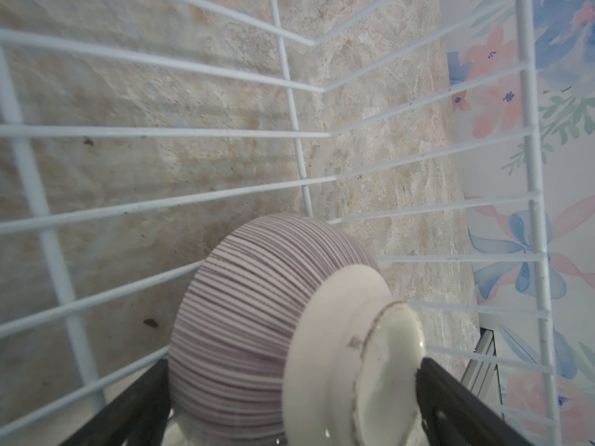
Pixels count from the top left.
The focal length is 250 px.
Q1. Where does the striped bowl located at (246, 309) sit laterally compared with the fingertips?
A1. Just about 0.015 meters to the left.

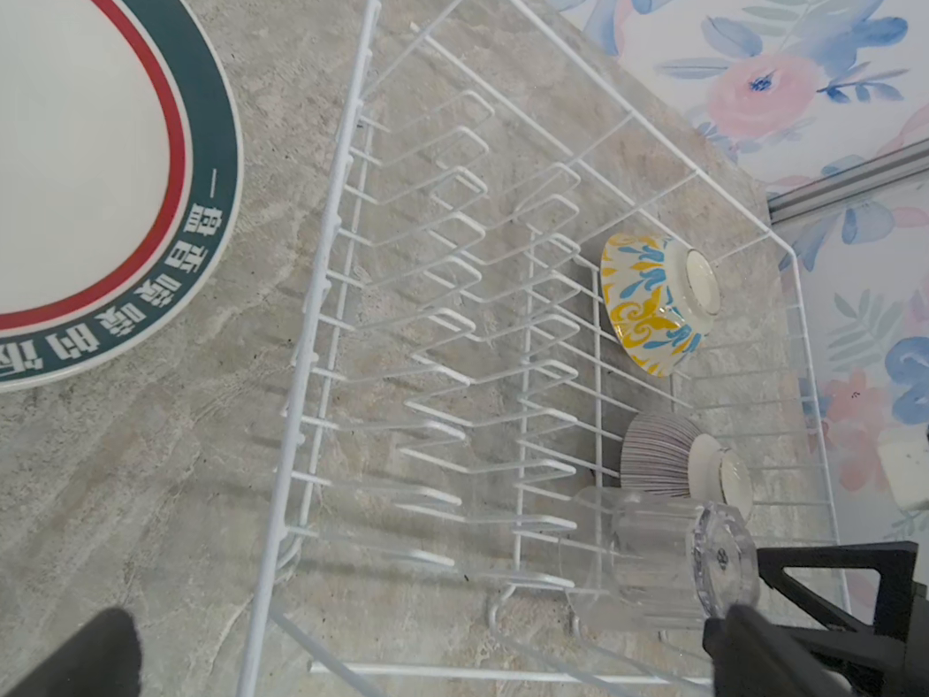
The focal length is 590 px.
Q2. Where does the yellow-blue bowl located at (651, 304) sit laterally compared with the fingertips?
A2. Just about 0.179 meters to the right.

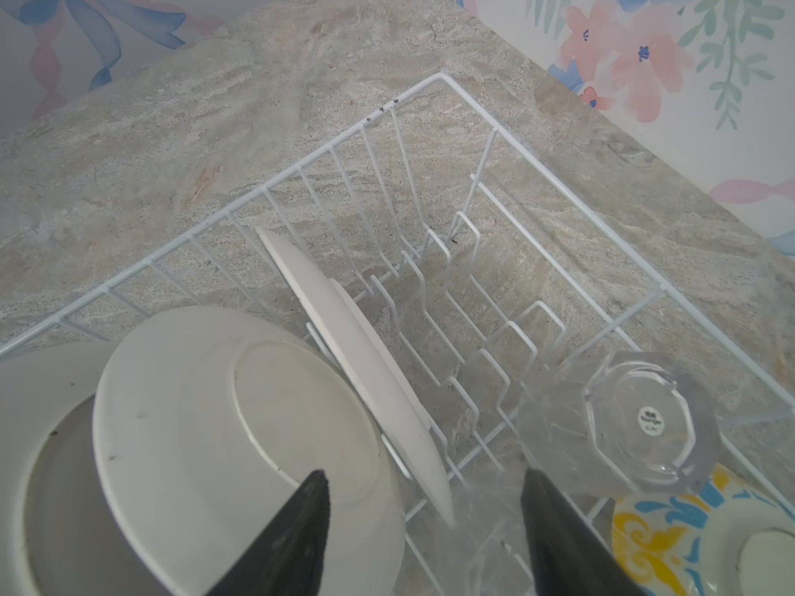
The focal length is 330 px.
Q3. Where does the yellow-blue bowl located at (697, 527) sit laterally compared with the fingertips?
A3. Just about 0.156 meters to the right.

